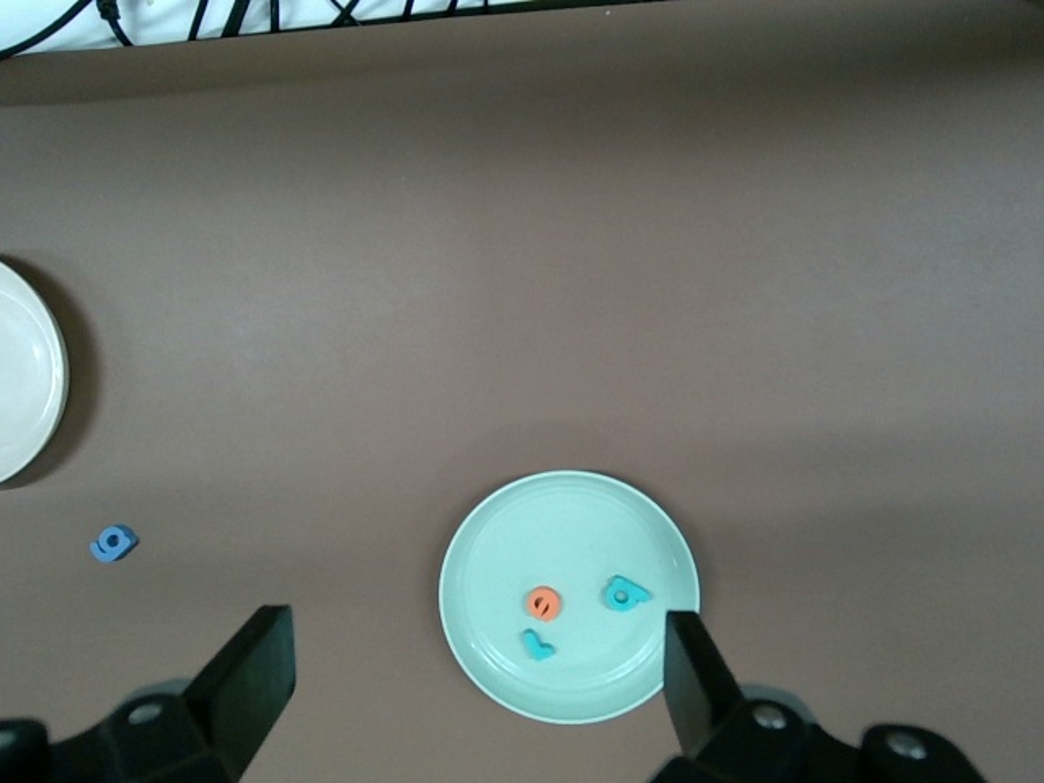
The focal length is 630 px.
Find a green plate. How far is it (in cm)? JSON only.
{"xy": [498, 565], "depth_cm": 50.0}
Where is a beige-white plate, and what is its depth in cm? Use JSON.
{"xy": [18, 406], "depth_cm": 51.0}
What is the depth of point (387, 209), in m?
0.496
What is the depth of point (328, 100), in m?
0.494
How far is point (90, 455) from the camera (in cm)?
52.2
